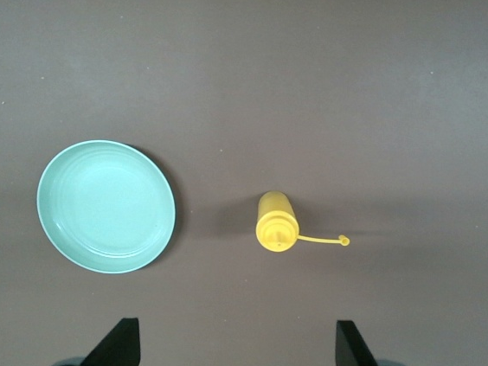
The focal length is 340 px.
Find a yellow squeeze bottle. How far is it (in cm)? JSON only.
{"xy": [279, 234], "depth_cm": 35.6}
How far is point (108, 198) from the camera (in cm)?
49.7
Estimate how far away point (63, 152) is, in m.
0.46
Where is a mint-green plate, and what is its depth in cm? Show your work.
Position in the image: (107, 208)
Edge pixels: (56, 156), (156, 257)
Apparent size = √((156 − 56)² + (257 − 156)²) = 142 px
Physical size ≈ 19.8 cm
Depth = focal length × physical size / apparent size = 340 × 19.8 / 142 = 47.4 cm
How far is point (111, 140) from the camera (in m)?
0.48
